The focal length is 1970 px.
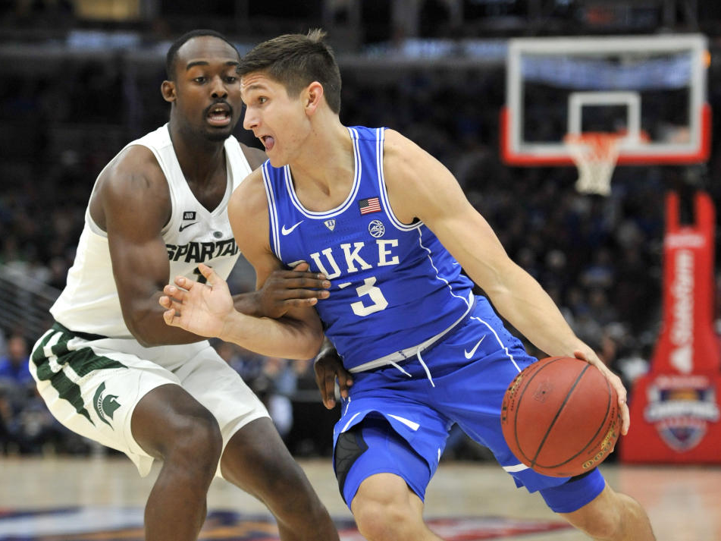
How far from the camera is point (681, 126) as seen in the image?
75.1ft

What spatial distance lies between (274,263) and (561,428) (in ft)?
4.74

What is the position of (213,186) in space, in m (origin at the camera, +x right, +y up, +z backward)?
(-0.60, 0.34, -8.09)

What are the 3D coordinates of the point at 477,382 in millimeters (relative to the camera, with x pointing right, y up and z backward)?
(416, -400, -7035)

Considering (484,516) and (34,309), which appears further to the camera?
(34,309)

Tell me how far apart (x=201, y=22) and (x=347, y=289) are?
3222 cm

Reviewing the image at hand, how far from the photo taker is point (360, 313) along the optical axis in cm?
700

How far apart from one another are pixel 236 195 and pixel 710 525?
689 centimetres

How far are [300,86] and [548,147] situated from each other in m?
17.0

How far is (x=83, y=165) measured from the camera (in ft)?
124

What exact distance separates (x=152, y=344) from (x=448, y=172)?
4.27 ft

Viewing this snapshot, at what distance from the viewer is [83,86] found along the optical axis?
39.2 metres

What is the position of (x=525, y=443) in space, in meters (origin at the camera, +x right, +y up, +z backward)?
(0.53, -0.56, -6.36)

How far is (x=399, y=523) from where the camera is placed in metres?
6.21

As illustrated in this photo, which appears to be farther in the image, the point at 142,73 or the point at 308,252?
the point at 142,73

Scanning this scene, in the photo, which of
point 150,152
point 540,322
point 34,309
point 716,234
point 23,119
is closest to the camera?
point 540,322

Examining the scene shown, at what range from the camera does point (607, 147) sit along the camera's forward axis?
2273 cm

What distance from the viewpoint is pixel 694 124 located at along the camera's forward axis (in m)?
22.5

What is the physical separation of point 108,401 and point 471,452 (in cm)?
1591

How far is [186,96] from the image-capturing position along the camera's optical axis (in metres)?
7.81

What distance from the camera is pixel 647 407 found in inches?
858

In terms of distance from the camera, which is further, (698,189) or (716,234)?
(716,234)

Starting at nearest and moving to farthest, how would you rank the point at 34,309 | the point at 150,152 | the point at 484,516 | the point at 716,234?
the point at 150,152
the point at 484,516
the point at 34,309
the point at 716,234
